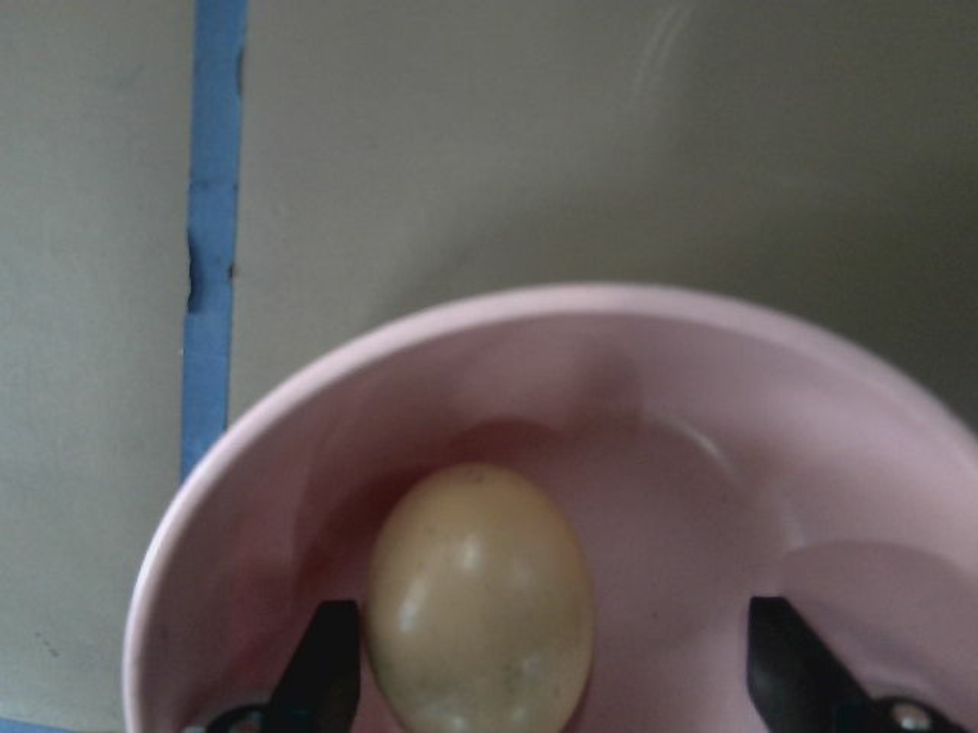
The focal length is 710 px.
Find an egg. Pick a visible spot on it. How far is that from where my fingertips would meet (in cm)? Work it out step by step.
Where the fingertips would meet: pixel (547, 622), depth: about 16.0 cm
Egg: pixel (480, 596), depth: about 12.2 cm
Forward = object depth - fingertip depth = 12.2 - 16.0 = -3.8 cm
Right of the fingertips: about -1.4 cm
Down from the fingertips: about -1.9 cm
Distance = sqrt(forward^2 + right^2 + down^2) = sqrt((-3.8)^2 + (-1.4)^2 + (-1.9)^2) = 4.5 cm
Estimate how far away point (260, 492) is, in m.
0.12
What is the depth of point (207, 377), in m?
0.15
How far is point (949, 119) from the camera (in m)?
0.13
